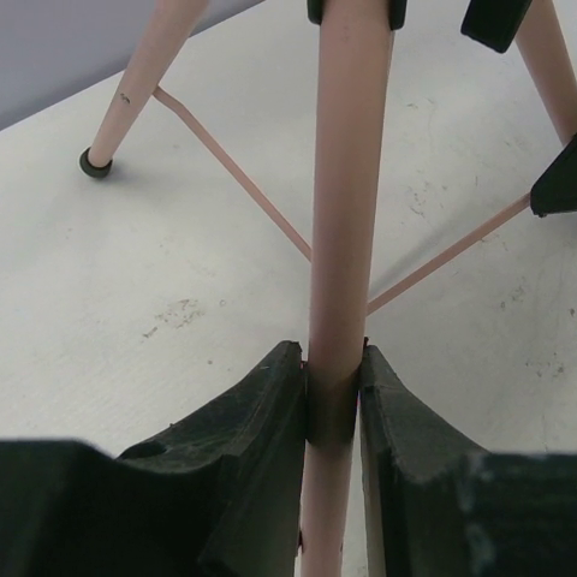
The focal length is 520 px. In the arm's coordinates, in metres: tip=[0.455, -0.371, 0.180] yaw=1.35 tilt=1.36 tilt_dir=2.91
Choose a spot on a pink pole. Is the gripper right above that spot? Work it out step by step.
Pink pole: pixel (356, 36)
Going straight down, the gripper lands at: (330, 353)
Error right in the image ≈ 0.002 m
Error up in the image ≈ 0.030 m
Image right, in the arm's axes = (cos(yaw), sin(yaw)) = (cos(1.35), sin(1.35)) = (0.219, 0.976)
Image up, in the arm's axes = (-sin(yaw), cos(yaw)) = (-0.976, 0.219)
Move = error right × image right + error up × image up = 0.002 × (0.219, 0.976) + 0.030 × (-0.976, 0.219) = (-0.029, 0.009) m
Goal = tip + move = (0.455, -0.371) + (-0.029, 0.009) = (0.426, -0.362) m
Distance to move = √((-0.029)² + 0.009²) = 0.030 m
Lined up (within 0.02 m)? 0.030 ≥ 0.02, so no
